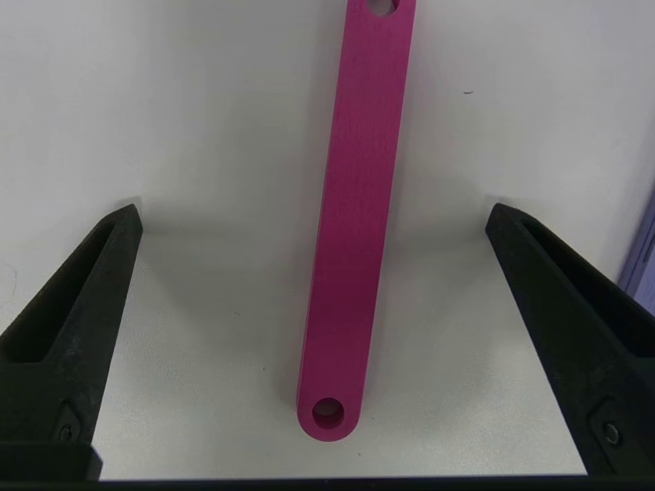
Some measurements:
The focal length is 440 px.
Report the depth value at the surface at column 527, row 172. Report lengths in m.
0.133 metres

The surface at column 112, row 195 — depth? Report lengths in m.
0.122 metres

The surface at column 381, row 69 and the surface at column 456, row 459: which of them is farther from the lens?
The surface at column 456, row 459

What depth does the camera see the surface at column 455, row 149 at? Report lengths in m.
0.130 metres

